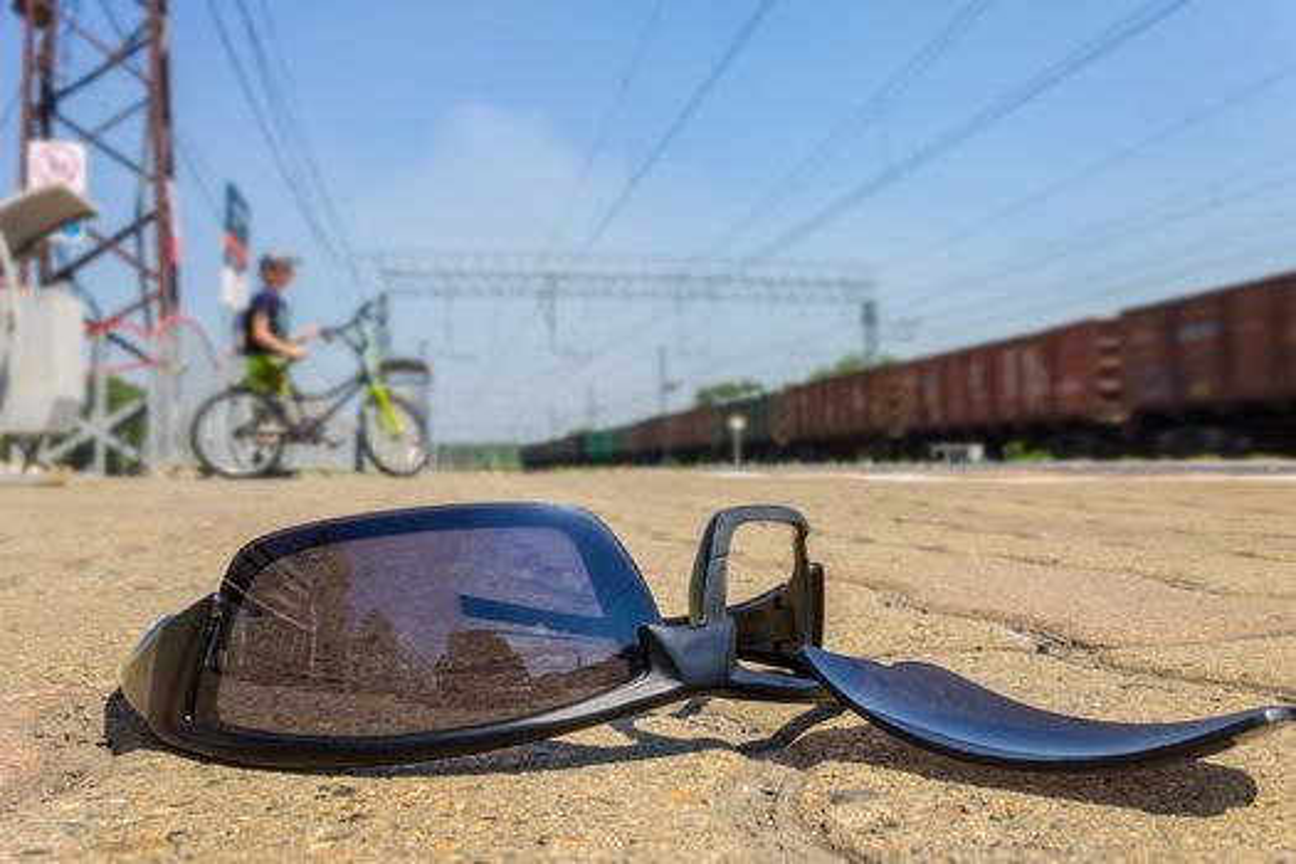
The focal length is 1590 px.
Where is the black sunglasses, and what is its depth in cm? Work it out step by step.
Location: (546, 652)
Edge pixels: (151, 633), (1287, 712)
Apparent size = √((1287 − 151)² + (712 − 633)²) = 1139 px
Real size ≈ 14.4 cm
Depth = focal length × real size / apparent size = 1590 × 14.4 / 1139 = 20.1 cm
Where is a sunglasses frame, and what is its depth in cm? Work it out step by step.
Location: (660, 643)
Edge pixels: (132, 707), (823, 618)
Apparent size = √((823 − 132)² + (707 − 618)²) = 697 px
Real size ≈ 8.7 cm
Depth = focal length × real size / apparent size = 1590 × 8.7 / 697 = 19.8 cm
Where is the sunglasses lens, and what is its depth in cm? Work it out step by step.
Location: (423, 625)
Edge pixels: (216, 655), (650, 596)
Apparent size = √((650 − 216)² + (655 − 596)²) = 438 px
Real size ≈ 5.6 cm
Depth = focal length × real size / apparent size = 1590 × 5.6 / 438 = 20.3 cm
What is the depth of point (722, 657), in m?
0.193
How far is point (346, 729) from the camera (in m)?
0.193
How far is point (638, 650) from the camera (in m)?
0.195
